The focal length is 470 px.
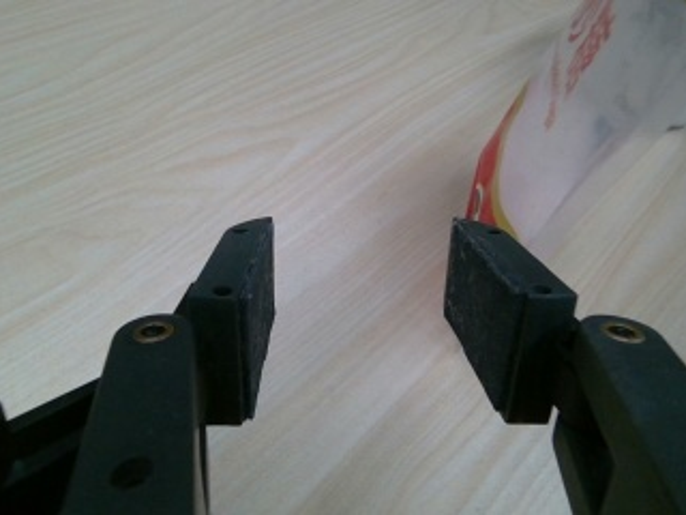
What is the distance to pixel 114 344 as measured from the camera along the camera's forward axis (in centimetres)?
6.9

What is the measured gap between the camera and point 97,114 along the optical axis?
0.24 meters

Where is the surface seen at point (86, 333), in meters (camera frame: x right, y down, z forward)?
(-0.095, 0.028, 0.170)

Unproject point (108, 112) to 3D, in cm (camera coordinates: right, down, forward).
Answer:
(-12.4, -7.6, 24.1)

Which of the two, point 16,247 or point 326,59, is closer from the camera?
point 16,247

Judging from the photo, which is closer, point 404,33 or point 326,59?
point 326,59

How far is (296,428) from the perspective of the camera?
161mm

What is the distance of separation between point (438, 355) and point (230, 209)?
11.3 centimetres

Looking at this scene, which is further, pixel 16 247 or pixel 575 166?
pixel 16 247

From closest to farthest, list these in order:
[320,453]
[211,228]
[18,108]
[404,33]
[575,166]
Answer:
[575,166], [320,453], [211,228], [18,108], [404,33]

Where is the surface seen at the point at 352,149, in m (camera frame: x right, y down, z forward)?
(0.005, -0.059, 0.252)

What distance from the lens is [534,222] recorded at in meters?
0.15

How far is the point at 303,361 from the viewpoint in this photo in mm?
176

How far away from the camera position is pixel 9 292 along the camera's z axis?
0.574ft

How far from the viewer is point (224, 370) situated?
8.1 cm

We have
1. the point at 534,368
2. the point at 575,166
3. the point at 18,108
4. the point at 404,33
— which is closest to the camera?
the point at 534,368

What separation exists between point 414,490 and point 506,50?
310mm

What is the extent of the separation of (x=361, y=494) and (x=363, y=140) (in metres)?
0.18

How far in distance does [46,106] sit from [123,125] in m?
0.04

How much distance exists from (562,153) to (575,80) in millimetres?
22

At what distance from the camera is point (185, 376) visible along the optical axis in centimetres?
6.3

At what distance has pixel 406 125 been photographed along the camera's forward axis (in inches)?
10.71

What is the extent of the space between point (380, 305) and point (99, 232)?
124 mm
